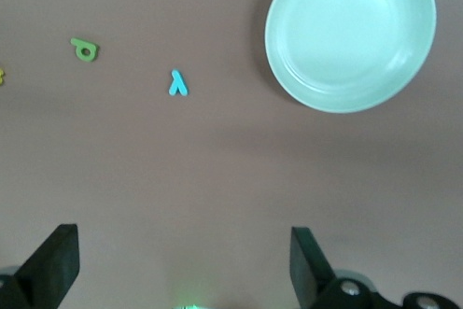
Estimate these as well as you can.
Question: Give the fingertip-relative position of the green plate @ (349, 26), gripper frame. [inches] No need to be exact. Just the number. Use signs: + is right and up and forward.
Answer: [7, 5, 11]

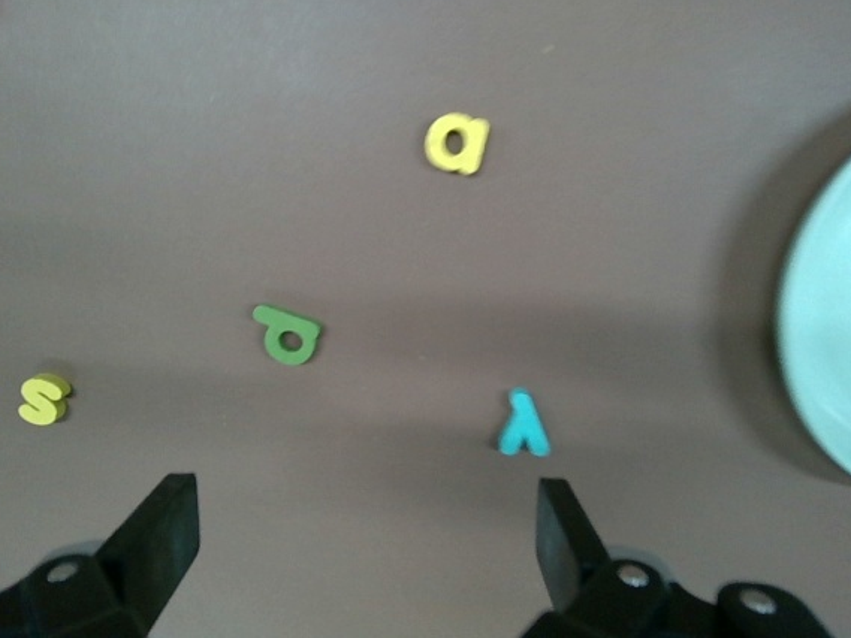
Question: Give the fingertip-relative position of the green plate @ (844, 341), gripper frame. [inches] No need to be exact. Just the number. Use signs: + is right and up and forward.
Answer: [9, 1, 4]

